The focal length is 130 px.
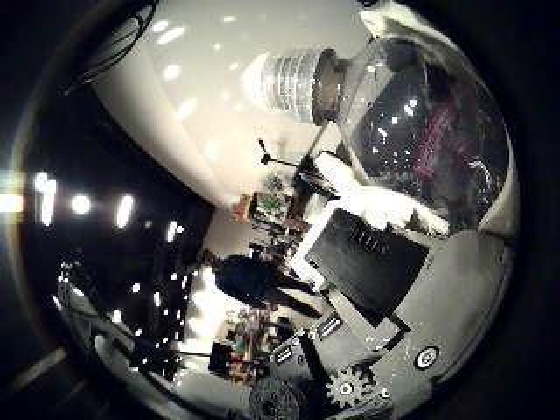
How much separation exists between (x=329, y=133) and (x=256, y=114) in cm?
55.2

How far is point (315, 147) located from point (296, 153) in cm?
20.2

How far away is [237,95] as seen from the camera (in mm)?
714

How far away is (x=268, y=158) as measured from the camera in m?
1.151

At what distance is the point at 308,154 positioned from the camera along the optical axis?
3.645 feet

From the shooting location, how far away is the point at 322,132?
0.830m

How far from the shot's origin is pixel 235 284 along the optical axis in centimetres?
143.1

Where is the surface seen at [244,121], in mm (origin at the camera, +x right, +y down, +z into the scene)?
(-271, -702, 949)

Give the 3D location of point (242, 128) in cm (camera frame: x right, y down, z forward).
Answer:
(-30.5, -68.9, 103.2)

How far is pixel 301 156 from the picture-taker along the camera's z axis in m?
1.167

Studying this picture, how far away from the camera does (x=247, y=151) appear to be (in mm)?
1334

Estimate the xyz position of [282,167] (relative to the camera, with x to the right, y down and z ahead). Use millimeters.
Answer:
(56, -443, 1415)

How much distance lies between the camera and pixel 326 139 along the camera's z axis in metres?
0.873

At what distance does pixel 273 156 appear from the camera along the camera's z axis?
1298mm
